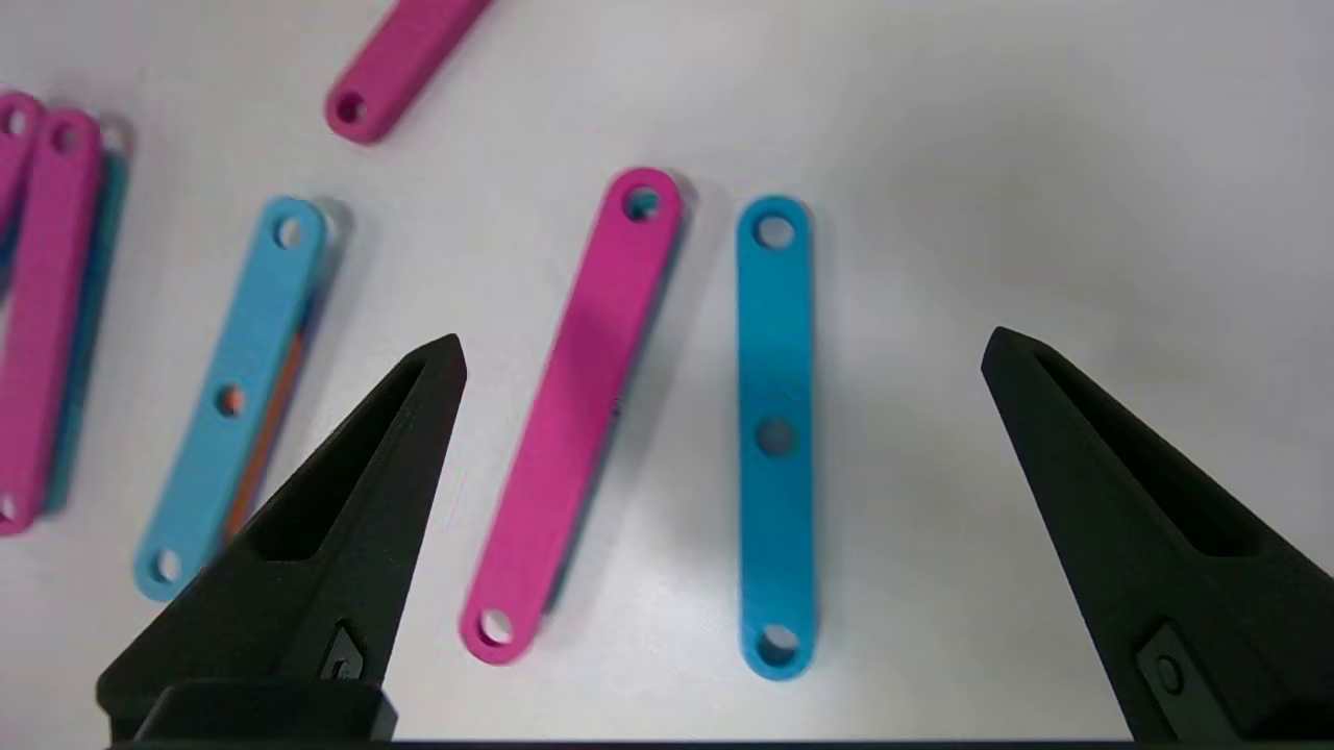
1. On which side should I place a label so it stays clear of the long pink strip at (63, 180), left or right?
Right
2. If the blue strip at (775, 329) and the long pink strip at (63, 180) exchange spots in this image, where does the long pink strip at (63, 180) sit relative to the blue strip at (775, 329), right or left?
Right
